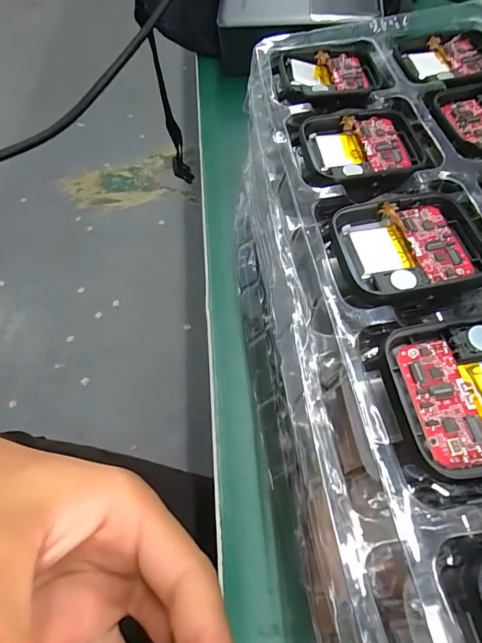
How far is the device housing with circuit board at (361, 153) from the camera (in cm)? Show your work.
Opposite edges: (302, 159), (418, 143)
Physical span ≈ 4.5 cm
Apparent span = √((418 − 302)² + (159 − 143)²) = 117 px
Focal length ≈ 410 px
Distance from the camera = focal length × physical span / apparent span = 410 × 4.5 / 117 = 15.8 cm
